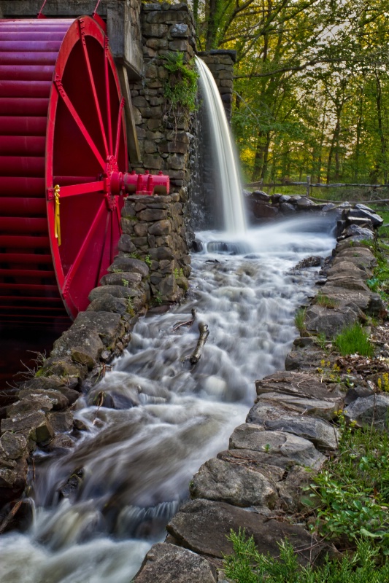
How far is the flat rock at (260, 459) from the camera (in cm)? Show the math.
Edge pixels: (218, 453), (292, 464)
Physical span ≈ 33.0 cm
Span in pixels = √((292 − 218)² + (464 − 453)²) = 75 px
Focal length ≈ 510 px
Depth = focal length × physical span ÷ span in pixels = 510 × 33.0 ÷ 75 = 224.4 cm
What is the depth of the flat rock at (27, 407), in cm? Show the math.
Edge pixels: (6, 411), (53, 404)
Physical span ≈ 29.3 cm
Span in pixels = √((53 − 6)² + (411 − 404)²) = 48 px
Depth = focal length × physical span ÷ span in pixels = 510 × 29.3 ÷ 48 = 311.3 cm
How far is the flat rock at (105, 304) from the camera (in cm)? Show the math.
Edge pixels: (90, 303), (127, 308)
Physical span ≈ 34.5 cm
Span in pixels = √((127 − 90)² + (308 − 303)²) = 37 px
Depth = focal length × physical span ÷ span in pixels = 510 × 34.5 ÷ 37 = 475.5 cm
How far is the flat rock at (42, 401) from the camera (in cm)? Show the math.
Edge pixels: (10, 407), (68, 401)
Physical span ≈ 37.7 cm
Span in pixels = √((68 − 10)² + (407 − 401)²) = 58 px
Depth = focal length × physical span ÷ span in pixels = 510 × 37.7 ÷ 58 = 331.5 cm
